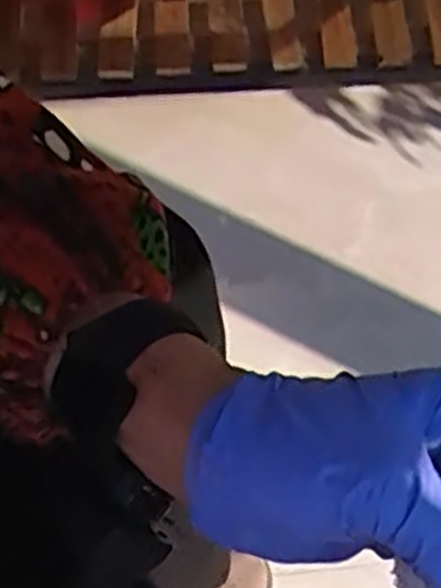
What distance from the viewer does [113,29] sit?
981 mm

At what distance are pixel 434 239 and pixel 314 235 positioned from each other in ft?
0.453

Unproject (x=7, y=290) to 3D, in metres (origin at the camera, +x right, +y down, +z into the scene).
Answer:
(-0.073, 0.000, 0.312)

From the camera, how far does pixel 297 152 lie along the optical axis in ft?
3.538

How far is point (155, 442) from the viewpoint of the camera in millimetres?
285

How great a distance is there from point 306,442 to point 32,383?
11.1 centimetres

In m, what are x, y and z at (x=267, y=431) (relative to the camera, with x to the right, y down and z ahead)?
(0.014, 0.042, 0.261)

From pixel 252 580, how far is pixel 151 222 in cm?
47.6

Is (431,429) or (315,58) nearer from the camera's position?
(431,429)

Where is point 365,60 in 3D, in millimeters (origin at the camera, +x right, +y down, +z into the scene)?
(154, -241, 959)

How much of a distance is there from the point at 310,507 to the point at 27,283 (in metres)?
0.132

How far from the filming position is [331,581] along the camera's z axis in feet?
2.581

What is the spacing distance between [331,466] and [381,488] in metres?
0.016

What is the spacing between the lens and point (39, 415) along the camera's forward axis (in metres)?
0.330

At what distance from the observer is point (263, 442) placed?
26.0cm

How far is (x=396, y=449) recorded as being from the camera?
0.249 m

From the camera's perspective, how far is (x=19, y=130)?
0.373 m

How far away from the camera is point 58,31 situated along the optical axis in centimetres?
94.5

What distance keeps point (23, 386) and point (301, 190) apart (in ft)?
2.546
